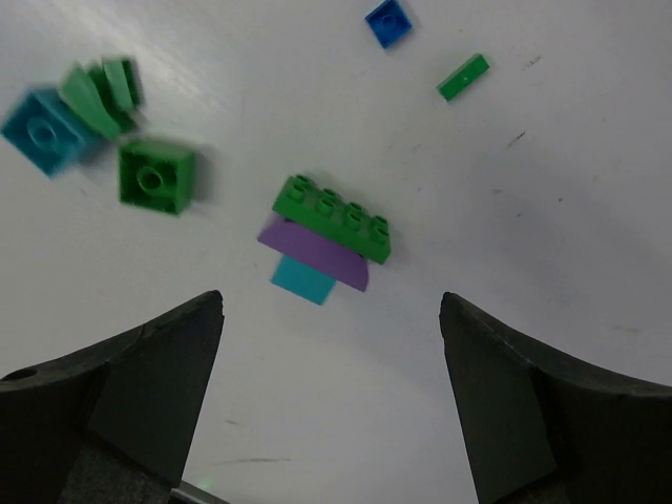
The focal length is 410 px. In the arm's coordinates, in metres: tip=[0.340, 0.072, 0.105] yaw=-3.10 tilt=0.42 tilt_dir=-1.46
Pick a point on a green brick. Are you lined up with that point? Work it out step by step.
Green brick: at (320, 210)
Spot straight below the gripper: (339, 231)
Offset right in the image ≈ -0.010 m
Offset up in the image ≈ 0.009 m
Image right, in the arm's axes = (cos(yaw), sin(yaw)) = (cos(-3.10), sin(-3.10)) = (-0.999, -0.042)
Image up, in the arm's axes = (-sin(yaw), cos(yaw)) = (0.042, -0.999)
Move = offset right × image right + offset up × image up = -0.010 × (-0.999, -0.042) + 0.009 × (0.042, -0.999) = (0.010, -0.009) m
Target = tip + move = (0.340, 0.072) + (0.010, -0.009) = (0.350, 0.063) m
Length of the move = √(0.010² + (-0.009)²) = 0.013 m
Lined up (within 0.02 m)? 0.013 < 0.02, so yes
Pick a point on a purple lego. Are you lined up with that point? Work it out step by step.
Purple lego: at (288, 236)
Spot straight below the gripper: (339, 231)
Offset right in the image ≈ -0.025 m
Offset up in the image ≈ -0.003 m
Image right, in the arm's axes = (cos(yaw), sin(yaw)) = (cos(-3.10), sin(-3.10)) = (-0.999, -0.042)
Image up, in the arm's axes = (-sin(yaw), cos(yaw)) = (0.042, -0.999)
Move = offset right × image right + offset up × image up = -0.025 × (-0.999, -0.042) + (-0.003) × (0.042, -0.999) = (0.025, 0.004) m
Target = tip + move = (0.340, 0.072) + (0.025, 0.004) = (0.365, 0.076) m
Length of the move = √(0.025² + 0.004²) = 0.025 m
Lined up (within 0.02 m)? 0.025 ≥ 0.02, so no
